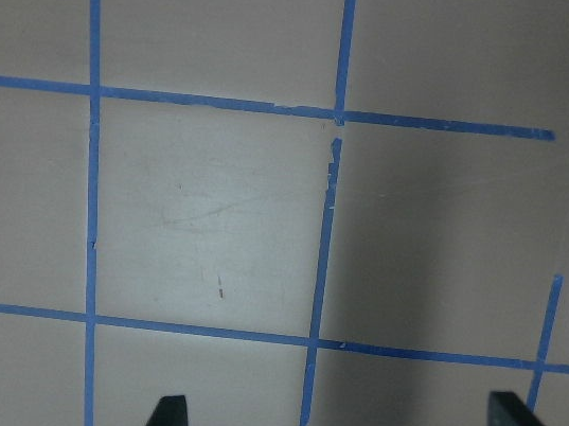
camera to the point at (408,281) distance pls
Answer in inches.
19.8
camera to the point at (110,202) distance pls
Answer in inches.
20.0
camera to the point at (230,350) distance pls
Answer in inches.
20.8
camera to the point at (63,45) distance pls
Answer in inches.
18.9
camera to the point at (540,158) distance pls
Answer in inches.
18.5
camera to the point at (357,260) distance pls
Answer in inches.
19.8
